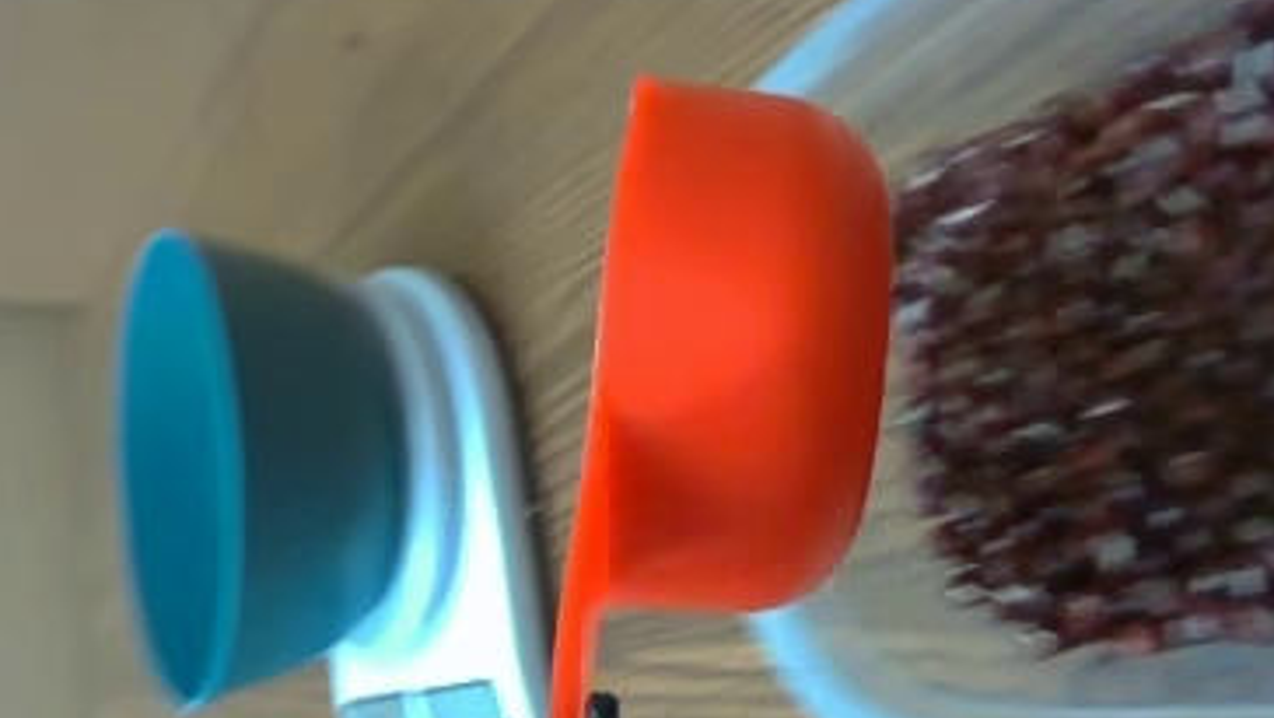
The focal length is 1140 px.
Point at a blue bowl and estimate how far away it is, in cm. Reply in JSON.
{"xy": [264, 446], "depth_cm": 33.7}
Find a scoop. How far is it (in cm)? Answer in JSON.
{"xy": [743, 257], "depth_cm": 10.8}
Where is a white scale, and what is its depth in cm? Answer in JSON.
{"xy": [442, 660], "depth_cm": 40.2}
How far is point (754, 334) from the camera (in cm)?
10.6
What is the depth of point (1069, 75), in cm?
18.7
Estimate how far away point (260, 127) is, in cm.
64.2
